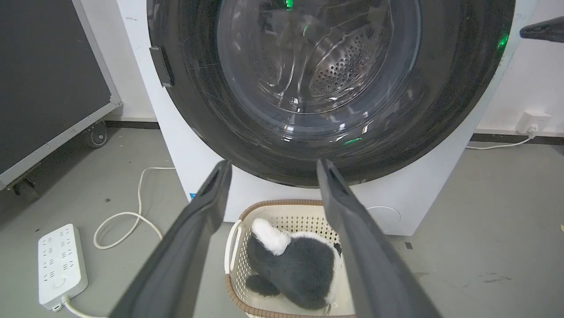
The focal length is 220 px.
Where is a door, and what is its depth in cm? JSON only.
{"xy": [198, 110], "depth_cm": 37.4}
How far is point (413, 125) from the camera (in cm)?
32.9
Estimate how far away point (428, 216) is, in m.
0.650
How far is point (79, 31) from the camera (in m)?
0.827
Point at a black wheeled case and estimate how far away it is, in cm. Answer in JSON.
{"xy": [44, 80], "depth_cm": 73.0}
